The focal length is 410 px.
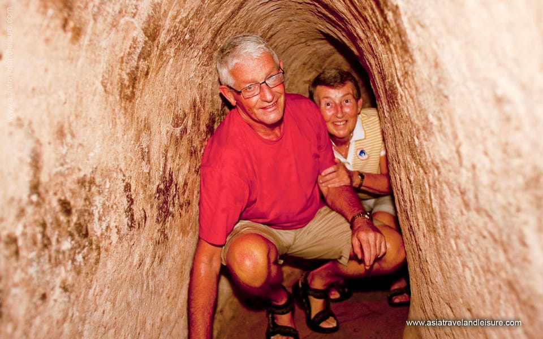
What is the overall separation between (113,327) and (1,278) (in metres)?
0.70

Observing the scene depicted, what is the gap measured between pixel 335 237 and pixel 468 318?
1289 mm

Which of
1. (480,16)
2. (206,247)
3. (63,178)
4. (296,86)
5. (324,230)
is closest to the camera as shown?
(480,16)

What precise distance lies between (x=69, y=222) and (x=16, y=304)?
0.32 metres

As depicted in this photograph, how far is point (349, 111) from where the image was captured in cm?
301

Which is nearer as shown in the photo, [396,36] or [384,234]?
[396,36]

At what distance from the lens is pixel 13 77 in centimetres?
127

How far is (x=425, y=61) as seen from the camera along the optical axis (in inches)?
59.1

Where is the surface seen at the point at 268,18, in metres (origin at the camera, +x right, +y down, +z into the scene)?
(-0.02, -1.12, 3.03)

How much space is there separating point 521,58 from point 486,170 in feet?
1.20

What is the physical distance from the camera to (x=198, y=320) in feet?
7.34

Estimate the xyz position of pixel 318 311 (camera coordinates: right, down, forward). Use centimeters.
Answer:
(35, 105, 302)

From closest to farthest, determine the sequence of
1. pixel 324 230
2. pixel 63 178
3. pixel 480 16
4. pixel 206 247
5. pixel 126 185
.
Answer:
pixel 480 16, pixel 63 178, pixel 126 185, pixel 206 247, pixel 324 230

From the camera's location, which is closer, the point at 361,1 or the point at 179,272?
the point at 361,1

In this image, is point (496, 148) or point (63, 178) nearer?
point (496, 148)

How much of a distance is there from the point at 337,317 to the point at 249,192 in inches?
50.9

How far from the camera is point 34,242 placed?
1.39 metres

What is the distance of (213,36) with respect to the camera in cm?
249

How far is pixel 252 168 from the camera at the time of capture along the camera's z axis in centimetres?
254

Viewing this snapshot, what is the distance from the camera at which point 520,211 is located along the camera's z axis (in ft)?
3.94

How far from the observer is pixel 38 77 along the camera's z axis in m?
1.35

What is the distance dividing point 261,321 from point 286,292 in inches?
13.7

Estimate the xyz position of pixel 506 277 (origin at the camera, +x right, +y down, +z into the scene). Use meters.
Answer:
(0.76, 0.35, 1.32)
